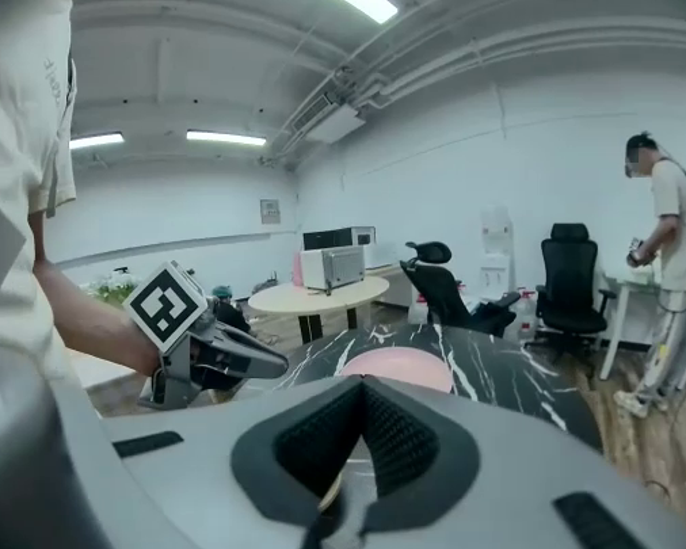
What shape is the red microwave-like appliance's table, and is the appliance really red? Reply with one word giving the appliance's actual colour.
White
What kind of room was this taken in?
It is a white-walled indoor workspace with tables, office chairs and exposed pipes on the ceiling.
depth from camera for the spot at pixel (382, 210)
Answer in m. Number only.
2.84
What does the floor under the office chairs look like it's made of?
Wood or wood-look planks
